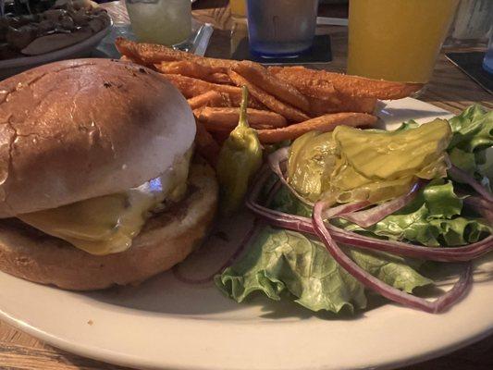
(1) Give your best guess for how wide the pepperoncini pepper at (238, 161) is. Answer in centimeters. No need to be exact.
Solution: 2 centimeters
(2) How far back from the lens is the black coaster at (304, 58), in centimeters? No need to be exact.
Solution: 62 centimeters
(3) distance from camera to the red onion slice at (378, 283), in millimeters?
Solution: 338 millimeters
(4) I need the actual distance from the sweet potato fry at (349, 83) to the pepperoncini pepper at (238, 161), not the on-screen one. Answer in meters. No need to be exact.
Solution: 0.09 meters
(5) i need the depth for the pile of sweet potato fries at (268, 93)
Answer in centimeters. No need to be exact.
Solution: 44 centimeters
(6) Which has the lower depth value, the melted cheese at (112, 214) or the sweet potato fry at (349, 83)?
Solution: the melted cheese
